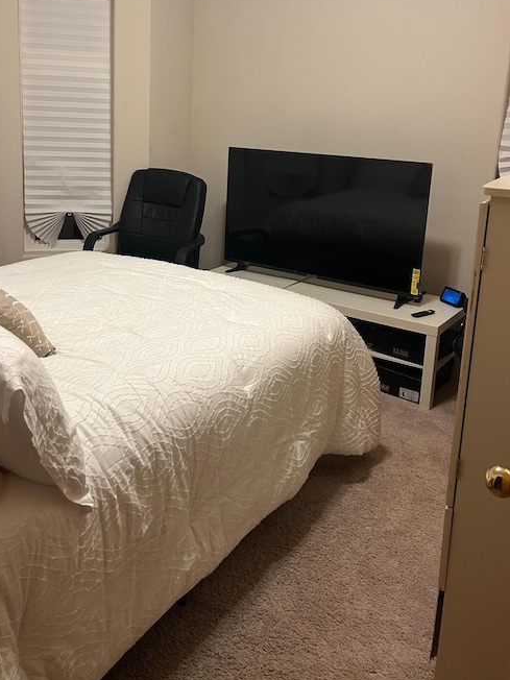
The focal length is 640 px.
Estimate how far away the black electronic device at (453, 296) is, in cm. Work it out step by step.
Opposite edges: (441, 293), (467, 303)
Actual size ≈ 14.8 cm
Apparent size = √((467 − 441)² + (303 − 293)²) = 28 px
Distance from the camera = focal length × actual size ÷ apparent size = 640 × 14.8 ÷ 28 = 338.3 cm
